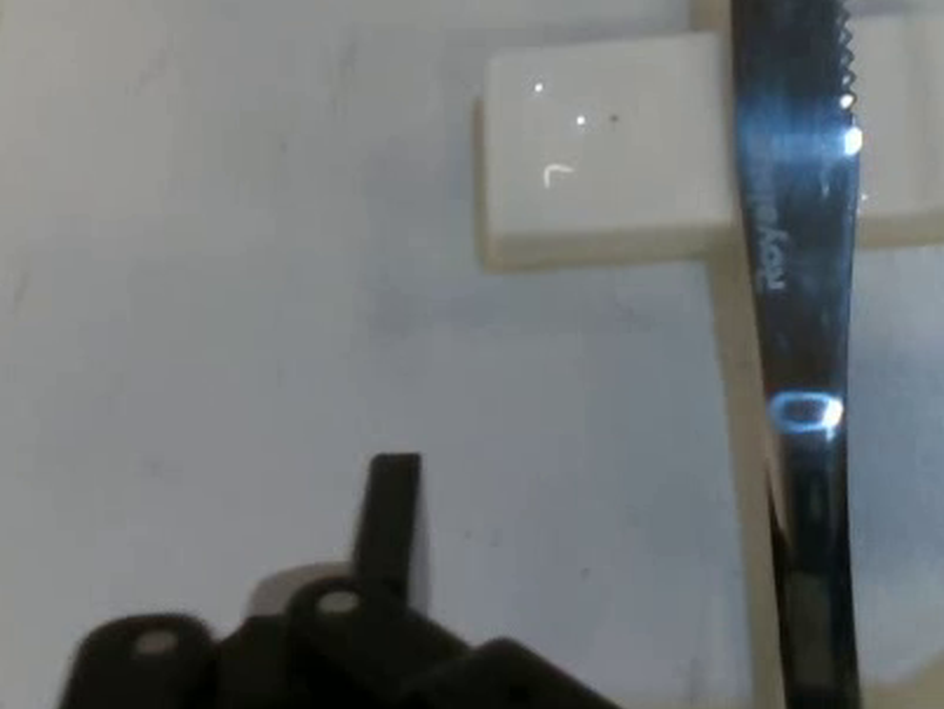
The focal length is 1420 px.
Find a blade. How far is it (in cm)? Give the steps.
Location: (790, 41)
Edge pixels: (743, 202), (856, 198)
Span in the image = sqrt((856 - 743)^2 + (202 - 198)^2) = 113 px
True span: about 1.6 cm
Depth = focal length * true span / span in the image = 1420 * 1.6 / 113 = 20.1 cm
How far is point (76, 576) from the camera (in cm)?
23.4
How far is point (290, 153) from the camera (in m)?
0.245
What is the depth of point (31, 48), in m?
0.259
